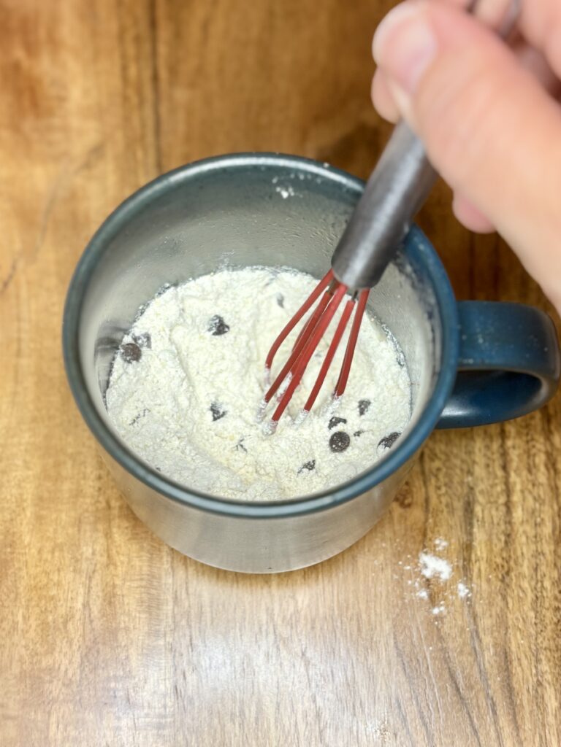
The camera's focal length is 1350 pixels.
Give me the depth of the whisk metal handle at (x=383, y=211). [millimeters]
295mm
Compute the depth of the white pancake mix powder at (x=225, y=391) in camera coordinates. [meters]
0.353m
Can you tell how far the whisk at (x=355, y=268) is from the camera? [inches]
12.0in
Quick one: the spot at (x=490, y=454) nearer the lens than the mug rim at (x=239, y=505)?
nope
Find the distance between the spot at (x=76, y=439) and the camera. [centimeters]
37.1cm
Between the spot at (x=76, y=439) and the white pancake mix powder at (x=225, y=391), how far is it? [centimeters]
4.7cm
